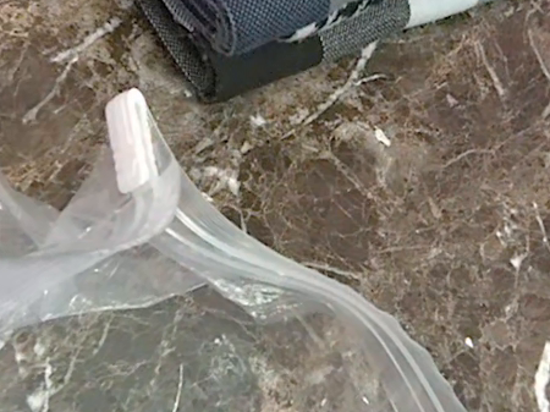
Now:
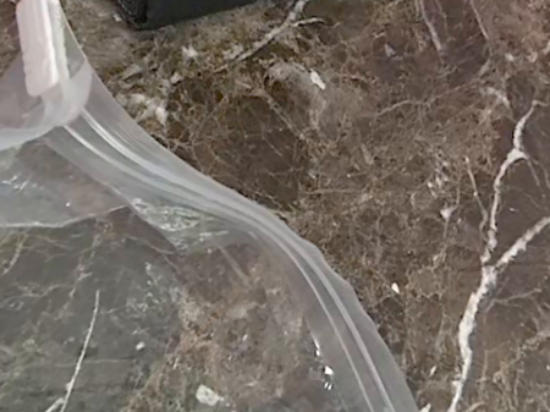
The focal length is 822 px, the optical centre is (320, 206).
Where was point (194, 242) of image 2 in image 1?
[272, 313]
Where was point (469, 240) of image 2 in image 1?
[541, 287]
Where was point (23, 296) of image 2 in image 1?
[113, 375]
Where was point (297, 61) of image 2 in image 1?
[362, 120]
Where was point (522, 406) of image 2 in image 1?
out of view
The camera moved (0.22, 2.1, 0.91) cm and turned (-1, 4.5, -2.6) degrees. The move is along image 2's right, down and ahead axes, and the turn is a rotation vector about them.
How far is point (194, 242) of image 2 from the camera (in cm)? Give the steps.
Match in image 1: (272, 313)
Lens distortion: small, but non-square pixels can throw off triangulation
Estimated depth ≈ 36.3 cm
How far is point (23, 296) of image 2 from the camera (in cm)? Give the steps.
Match in image 1: (113, 375)
Lens distortion: small, but non-square pixels can throw off triangulation
Estimated depth ≈ 31.2 cm
